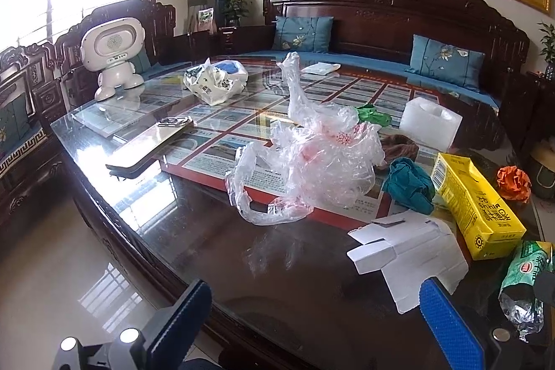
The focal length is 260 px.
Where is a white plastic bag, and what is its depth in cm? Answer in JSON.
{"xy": [325, 159], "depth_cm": 19.0}
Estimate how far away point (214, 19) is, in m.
1.580
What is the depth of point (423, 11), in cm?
126.9
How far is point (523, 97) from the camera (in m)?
0.884
